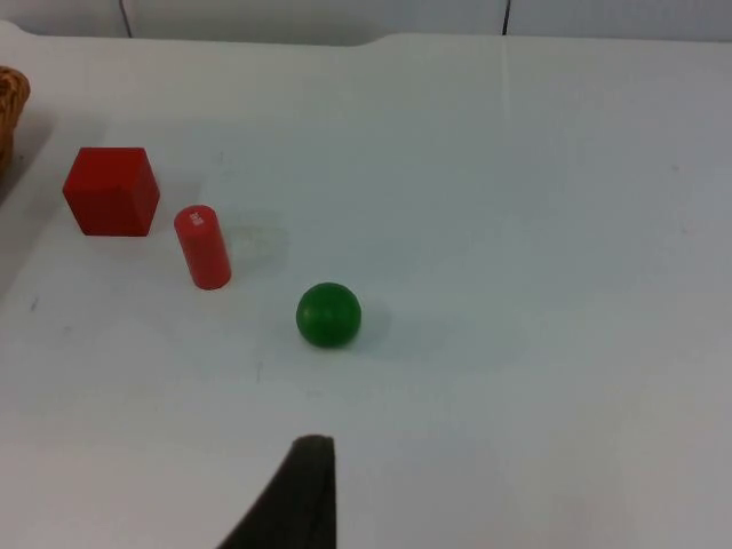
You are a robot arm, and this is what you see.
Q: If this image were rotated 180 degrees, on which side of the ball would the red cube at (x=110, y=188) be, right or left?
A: right
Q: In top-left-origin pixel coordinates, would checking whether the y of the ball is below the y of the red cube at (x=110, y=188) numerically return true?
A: no
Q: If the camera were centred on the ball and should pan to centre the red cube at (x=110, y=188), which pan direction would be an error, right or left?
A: right
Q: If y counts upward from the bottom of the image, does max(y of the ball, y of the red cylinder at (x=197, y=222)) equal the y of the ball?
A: no
